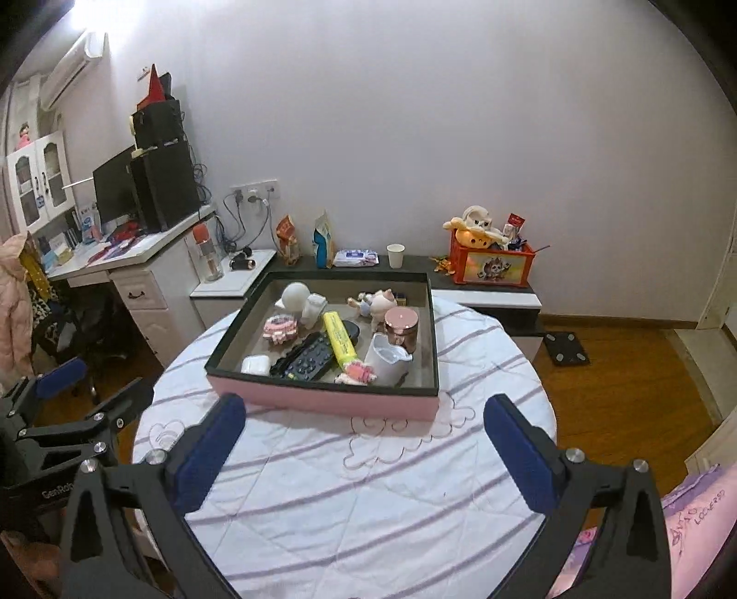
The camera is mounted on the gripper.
In reality, the rose-gold jar is 42 mm wide.
Of the orange toy crate and the rose-gold jar, the one farther from the camera is the orange toy crate.
The range from the camera to the pig figurine is 403 mm.
Of the white cup and the black scale, the camera is closer to the white cup.
